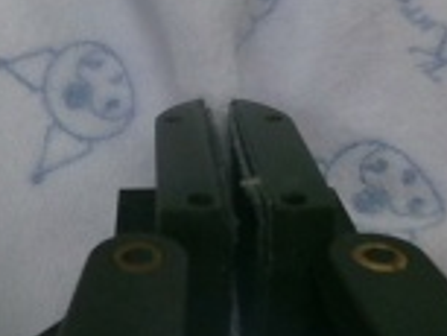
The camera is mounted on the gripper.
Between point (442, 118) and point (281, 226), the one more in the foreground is point (281, 226).
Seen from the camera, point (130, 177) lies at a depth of 0.104 m.
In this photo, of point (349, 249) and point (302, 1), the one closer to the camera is point (349, 249).
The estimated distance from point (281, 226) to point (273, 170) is 0.010 m.
